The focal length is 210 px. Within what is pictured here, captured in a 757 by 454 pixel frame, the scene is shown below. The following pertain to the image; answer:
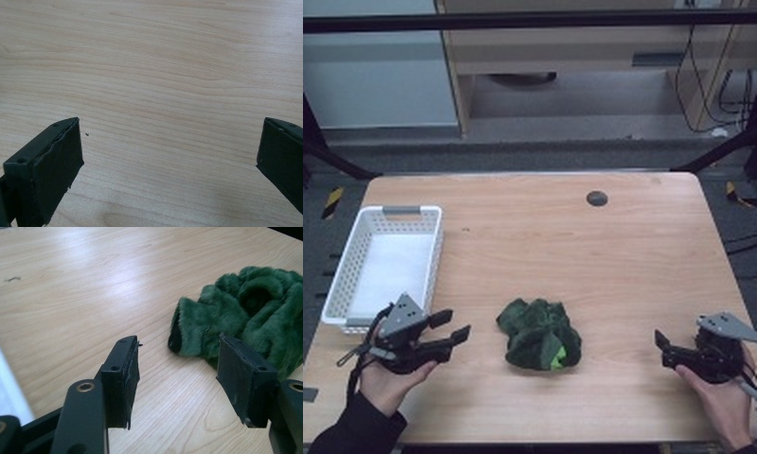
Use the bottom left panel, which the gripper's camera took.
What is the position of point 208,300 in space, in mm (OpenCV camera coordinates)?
(58, -41, 208)

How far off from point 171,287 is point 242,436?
0.210m

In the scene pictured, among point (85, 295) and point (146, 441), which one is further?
point (85, 295)

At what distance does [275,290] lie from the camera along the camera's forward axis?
0.165 metres

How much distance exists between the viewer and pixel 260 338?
0.162 meters

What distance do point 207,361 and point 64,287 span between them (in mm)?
210

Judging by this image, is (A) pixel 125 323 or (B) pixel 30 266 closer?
(A) pixel 125 323

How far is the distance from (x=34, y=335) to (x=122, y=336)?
0.308 ft

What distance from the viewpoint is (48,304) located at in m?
0.258

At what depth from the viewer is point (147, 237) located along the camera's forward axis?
0.400 metres

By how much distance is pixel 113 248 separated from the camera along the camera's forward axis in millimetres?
362

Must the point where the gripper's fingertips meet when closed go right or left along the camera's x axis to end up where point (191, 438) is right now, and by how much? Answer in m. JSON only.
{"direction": "right", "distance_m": 0.020}

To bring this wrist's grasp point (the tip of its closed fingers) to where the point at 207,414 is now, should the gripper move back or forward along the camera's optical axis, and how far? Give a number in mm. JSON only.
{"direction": "forward", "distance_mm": 65}

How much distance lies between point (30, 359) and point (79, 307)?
8.4 cm

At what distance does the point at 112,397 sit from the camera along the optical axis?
0.240 ft

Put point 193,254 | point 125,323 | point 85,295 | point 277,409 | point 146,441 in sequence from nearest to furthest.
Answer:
1. point 277,409
2. point 146,441
3. point 125,323
4. point 85,295
5. point 193,254

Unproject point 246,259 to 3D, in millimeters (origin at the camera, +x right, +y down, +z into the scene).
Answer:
(175, -149, 372)

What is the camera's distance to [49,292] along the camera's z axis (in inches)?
10.69

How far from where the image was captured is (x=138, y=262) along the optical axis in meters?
0.336

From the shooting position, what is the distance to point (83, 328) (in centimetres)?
23.4

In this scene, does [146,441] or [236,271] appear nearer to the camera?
[146,441]

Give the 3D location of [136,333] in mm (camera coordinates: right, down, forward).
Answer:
(-16, -8, 235)

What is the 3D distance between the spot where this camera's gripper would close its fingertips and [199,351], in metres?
0.097

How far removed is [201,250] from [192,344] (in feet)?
0.853

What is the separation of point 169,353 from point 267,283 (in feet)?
0.364

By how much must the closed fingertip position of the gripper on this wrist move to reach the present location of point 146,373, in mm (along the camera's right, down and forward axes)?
(-18, 24, 88)

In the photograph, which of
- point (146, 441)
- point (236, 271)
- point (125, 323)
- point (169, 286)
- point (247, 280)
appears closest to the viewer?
point (146, 441)
